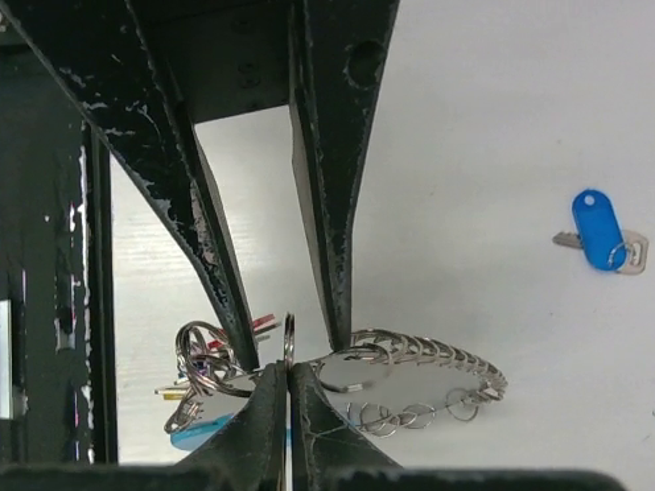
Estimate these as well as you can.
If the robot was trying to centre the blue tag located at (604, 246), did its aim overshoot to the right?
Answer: no
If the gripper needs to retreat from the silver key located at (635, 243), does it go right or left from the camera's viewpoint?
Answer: left
